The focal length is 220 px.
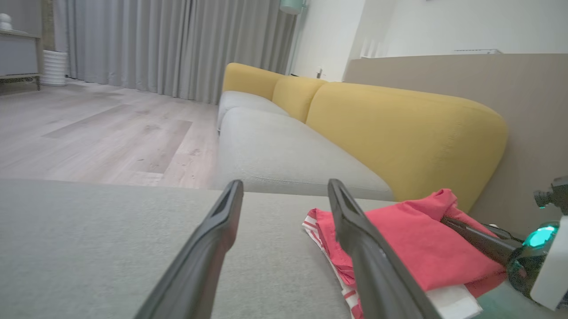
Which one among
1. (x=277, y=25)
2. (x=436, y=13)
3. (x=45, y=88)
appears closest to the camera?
(x=436, y=13)

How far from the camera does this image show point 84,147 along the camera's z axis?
3.835 feet

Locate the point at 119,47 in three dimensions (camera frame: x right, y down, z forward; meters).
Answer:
(-2.245, -1.663, 2.865)

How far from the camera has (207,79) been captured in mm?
3284

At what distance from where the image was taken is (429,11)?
1390mm

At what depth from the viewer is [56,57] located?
213.3 cm

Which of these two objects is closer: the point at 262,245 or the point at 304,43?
the point at 262,245

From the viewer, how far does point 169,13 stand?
9.377ft

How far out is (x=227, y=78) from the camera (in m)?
2.63

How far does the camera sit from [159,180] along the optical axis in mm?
1060

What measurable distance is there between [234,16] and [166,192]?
354.5 centimetres

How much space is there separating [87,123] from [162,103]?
1.29m

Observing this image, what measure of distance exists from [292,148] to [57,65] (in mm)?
3009

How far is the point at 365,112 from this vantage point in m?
1.02

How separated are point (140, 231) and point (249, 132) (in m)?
0.68

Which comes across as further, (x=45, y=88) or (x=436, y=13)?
(x=45, y=88)

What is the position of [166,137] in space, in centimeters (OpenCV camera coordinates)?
(-88.2, -23.8, 161.6)

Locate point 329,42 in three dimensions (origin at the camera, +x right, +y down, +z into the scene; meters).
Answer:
(0.461, -1.261, 2.133)

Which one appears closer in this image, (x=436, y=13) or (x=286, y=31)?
(x=436, y=13)

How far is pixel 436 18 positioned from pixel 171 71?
126.53 inches

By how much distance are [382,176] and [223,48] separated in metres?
3.22

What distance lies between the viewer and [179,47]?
3041 mm

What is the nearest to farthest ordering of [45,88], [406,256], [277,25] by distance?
1. [406,256]
2. [45,88]
3. [277,25]
